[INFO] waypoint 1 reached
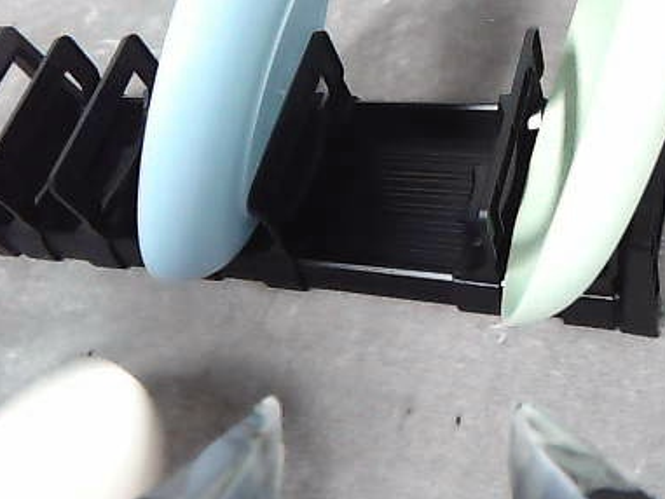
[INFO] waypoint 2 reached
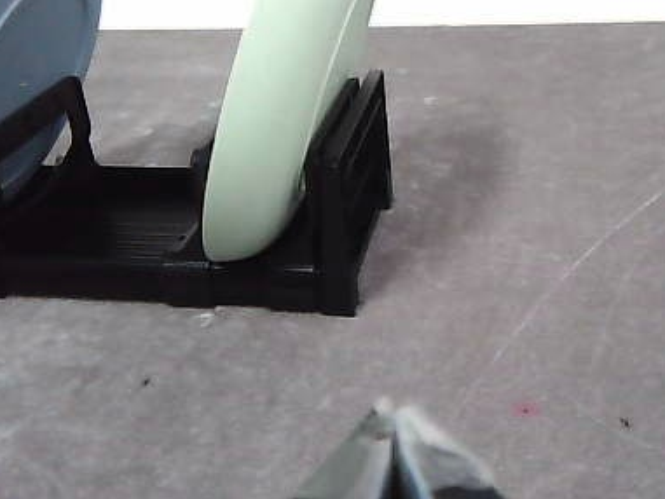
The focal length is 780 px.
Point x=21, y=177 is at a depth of 17.4 inches.
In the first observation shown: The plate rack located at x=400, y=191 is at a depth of 16.8 inches.
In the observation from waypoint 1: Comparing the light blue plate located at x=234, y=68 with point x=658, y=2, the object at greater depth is the light blue plate located at x=234, y=68.
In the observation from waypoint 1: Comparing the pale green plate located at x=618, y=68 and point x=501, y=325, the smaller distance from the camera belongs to the pale green plate located at x=618, y=68.
